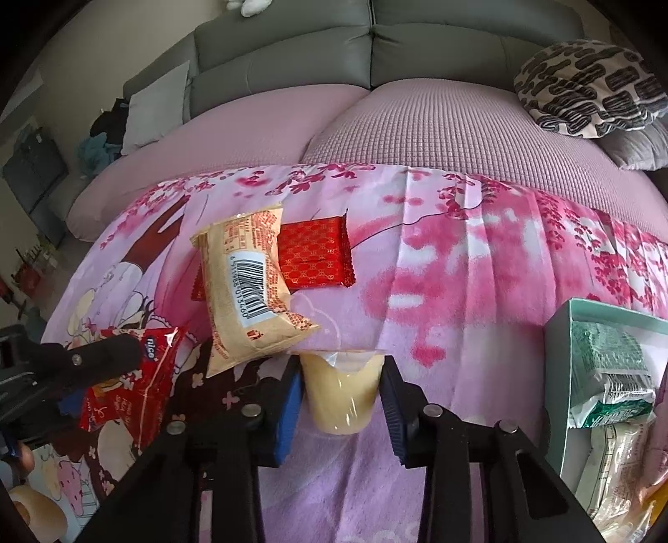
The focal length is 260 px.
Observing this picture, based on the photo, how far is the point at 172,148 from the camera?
0.489m

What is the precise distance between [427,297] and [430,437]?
0.293 feet

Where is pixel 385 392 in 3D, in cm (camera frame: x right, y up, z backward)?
(1.8, -3.8, -9.4)

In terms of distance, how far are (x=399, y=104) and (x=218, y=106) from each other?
72.1cm

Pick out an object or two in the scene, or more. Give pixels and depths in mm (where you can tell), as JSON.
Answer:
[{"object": "blanket", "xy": [459, 272], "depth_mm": 148}, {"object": "patterned pillow", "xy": [593, 88]}, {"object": "red patterned packet", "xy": [317, 259], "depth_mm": 163}, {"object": "yellow pudding cup", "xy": [340, 389], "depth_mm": 92}, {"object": "tan bread packet", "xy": [249, 288], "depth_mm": 117}, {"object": "pink sofa seat", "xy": [418, 125], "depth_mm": 274}]

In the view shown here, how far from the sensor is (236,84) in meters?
0.642

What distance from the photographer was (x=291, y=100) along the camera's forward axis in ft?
1.635

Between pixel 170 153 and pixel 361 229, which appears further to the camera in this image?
pixel 170 153

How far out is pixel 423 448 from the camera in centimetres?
6.4

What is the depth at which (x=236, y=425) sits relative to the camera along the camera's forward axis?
0.221 ft

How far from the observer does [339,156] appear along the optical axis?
11.15 inches

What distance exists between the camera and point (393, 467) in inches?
3.82

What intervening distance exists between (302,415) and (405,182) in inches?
7.89

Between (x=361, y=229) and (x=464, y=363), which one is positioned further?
(x=361, y=229)

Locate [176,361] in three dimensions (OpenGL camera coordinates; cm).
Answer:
(-11.0, -4.6, -14.6)

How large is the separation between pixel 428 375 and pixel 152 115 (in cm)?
132.5

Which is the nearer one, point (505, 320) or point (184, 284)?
point (505, 320)

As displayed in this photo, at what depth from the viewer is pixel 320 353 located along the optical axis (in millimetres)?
99
